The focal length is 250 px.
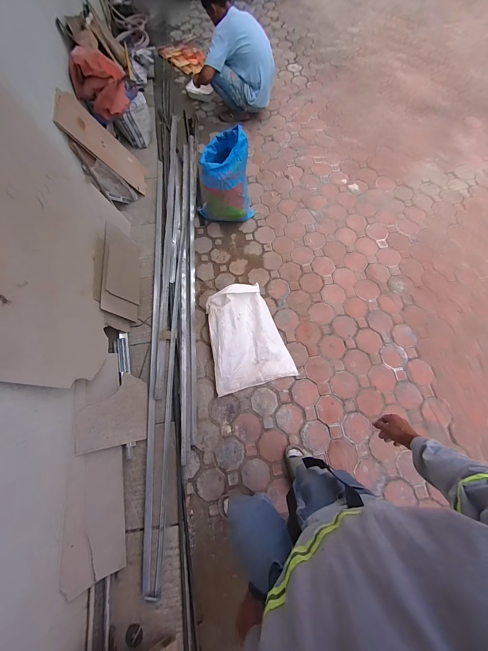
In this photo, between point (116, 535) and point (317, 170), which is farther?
point (317, 170)

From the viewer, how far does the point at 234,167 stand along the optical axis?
1.337 metres

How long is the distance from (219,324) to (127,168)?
1320 millimetres

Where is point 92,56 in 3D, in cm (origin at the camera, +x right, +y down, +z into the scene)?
(-88.3, -156.6, 143.5)

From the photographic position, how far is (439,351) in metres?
1.417

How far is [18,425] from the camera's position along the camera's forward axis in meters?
0.857

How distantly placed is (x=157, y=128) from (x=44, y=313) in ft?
6.235

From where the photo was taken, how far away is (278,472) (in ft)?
3.962

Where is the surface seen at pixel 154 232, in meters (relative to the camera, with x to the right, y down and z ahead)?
(-0.627, -0.646, 1.716)

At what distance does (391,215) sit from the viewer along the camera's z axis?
5.770ft

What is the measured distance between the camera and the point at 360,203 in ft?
5.938

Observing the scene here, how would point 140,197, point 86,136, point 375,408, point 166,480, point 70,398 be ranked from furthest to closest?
1. point 140,197
2. point 86,136
3. point 375,408
4. point 166,480
5. point 70,398

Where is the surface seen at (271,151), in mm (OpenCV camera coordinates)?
(223, -1388, 1959)

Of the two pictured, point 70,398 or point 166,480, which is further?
point 166,480

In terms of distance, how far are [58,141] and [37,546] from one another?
5.900 feet

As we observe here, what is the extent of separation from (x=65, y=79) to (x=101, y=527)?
7.916ft

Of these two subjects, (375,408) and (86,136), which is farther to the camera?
(86,136)

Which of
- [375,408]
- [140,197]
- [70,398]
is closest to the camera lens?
[70,398]

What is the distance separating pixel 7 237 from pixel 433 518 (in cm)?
128.9

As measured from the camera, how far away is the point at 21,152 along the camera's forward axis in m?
1.021

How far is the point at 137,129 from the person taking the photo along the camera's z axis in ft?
6.022

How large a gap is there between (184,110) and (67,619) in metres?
3.214

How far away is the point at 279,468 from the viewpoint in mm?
1215
